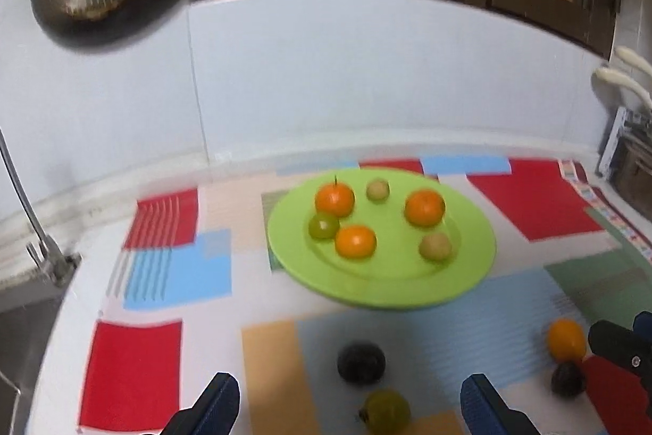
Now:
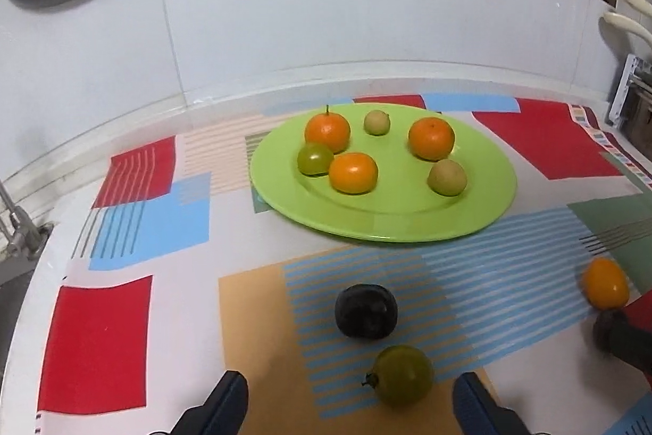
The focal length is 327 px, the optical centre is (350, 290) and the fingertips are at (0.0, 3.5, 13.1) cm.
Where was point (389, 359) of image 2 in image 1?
[377, 401]
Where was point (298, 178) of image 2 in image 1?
[308, 243]
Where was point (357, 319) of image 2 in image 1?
[354, 369]
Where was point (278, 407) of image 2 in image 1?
out of view
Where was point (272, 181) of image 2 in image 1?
[286, 244]
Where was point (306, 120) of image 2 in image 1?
[316, 187]
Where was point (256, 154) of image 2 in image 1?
[272, 216]
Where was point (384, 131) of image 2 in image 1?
[384, 198]
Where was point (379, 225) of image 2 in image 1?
[375, 290]
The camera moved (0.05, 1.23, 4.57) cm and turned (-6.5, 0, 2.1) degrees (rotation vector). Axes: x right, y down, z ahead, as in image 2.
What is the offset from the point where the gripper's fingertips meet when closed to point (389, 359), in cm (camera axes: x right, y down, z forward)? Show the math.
In image 1: (377, 401)
Lens distortion: too large to triangulate
Estimated depth ~ 13.6 cm
Right of the camera = (x - centre x) * depth / focal length = (389 - 350) * 13.6 / 327 = 1.6 cm
Down from the camera = (y - centre y) * depth / focal length = (359 - 290) * 13.6 / 327 = 2.9 cm
Offset = (right, down, depth) - fingertips = (1.6, 2.9, 13.6) - (0.0, 3.5, 13.1) = (1.6, -0.6, 0.5) cm
Between the fingers? maybe
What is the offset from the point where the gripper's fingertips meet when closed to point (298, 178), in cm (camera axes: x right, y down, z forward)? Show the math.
In image 1: (308, 243)
Lens distortion: too large to triangulate
Estimated depth ~ 23.7 cm
Right of the camera ~ -4.0 cm
Down from the camera ~ -8.5 cm
Offset = (right, down, depth) - fingertips = (-4.0, -8.5, 23.7) - (0.0, 3.5, 13.1) = (-4.0, -12.0, 10.6) cm
Between the fingers? no
